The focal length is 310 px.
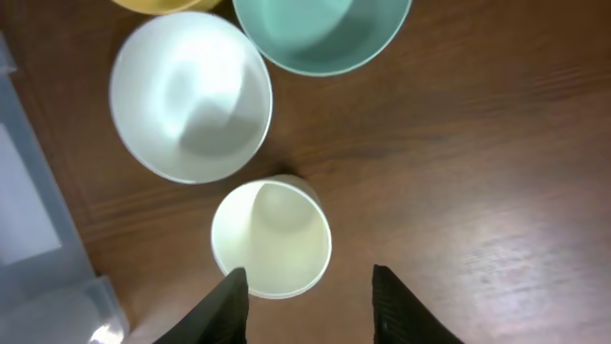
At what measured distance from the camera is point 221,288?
78 mm

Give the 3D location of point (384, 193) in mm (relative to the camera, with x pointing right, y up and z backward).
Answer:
(70, -20, -268)

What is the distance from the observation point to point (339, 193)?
10.66 inches

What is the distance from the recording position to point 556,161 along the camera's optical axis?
0.251 metres

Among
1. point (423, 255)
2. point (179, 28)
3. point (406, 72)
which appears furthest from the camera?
point (423, 255)

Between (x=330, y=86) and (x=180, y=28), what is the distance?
0.396 ft

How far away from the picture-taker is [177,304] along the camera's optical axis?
0.990 feet

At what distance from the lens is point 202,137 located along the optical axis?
0.883 ft

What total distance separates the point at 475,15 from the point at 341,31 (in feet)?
0.343

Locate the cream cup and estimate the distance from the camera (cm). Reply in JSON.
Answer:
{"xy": [272, 240], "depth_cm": 26.0}

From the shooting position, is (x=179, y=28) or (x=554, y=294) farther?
(x=554, y=294)

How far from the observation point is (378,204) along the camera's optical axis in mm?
269

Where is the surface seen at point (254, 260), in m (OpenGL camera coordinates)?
(-0.036, -0.067, -0.233)

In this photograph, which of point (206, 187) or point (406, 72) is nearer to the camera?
point (406, 72)

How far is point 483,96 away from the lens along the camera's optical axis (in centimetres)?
24.8

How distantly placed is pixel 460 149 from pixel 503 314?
0.157 m

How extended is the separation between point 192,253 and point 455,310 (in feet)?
0.814

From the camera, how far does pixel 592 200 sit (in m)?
0.254
